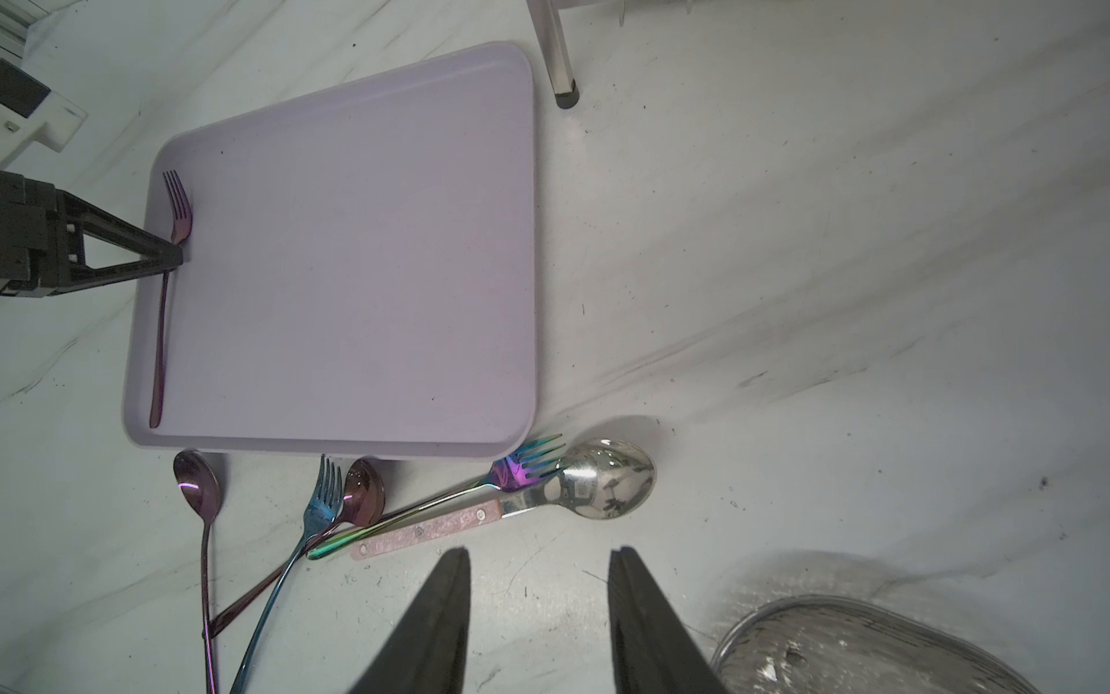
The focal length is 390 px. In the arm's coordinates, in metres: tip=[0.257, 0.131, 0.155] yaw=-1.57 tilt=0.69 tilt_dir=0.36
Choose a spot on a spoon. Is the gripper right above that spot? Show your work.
Spoon: pixel (606, 483)
Where the gripper would land: (605, 491)
Error right in the image ≈ 0.001 m
Error up in the image ≈ 0.004 m
Image right, in the arm's axes = (cos(yaw), sin(yaw)) = (cos(-1.57), sin(-1.57)) = (0.001, -1.000)
Image up, in the arm's axes = (-sin(yaw), cos(yaw)) = (1.000, 0.001)
Move = error right × image right + error up × image up = 0.001 × (0.001, -1.000) + 0.004 × (1.000, 0.001) = (0.004, -0.001) m
Goal = tip + move = (0.257, 0.131) + (0.004, -0.001) = (0.261, 0.130) m
Length of the move = √(0.004² + (-0.001)²) = 0.004 m
Lined up (within 0.02 m)? 0.004 < 0.02, so yes
